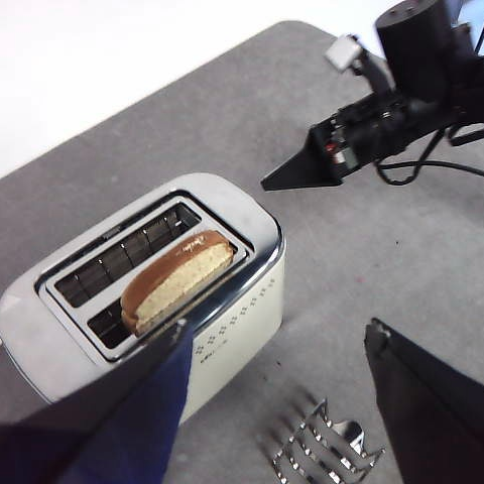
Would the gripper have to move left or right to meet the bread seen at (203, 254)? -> left
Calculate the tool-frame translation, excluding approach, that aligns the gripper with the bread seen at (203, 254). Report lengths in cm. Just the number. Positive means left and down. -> (+6.4, +6.9)
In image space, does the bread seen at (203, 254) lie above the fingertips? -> yes
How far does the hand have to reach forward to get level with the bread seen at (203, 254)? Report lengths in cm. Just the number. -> 23.3
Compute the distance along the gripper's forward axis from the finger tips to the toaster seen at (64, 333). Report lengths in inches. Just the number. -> 8.4
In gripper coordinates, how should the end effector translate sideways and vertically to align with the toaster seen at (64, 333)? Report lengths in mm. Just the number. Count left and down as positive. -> (+178, +130)
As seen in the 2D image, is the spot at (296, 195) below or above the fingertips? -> above
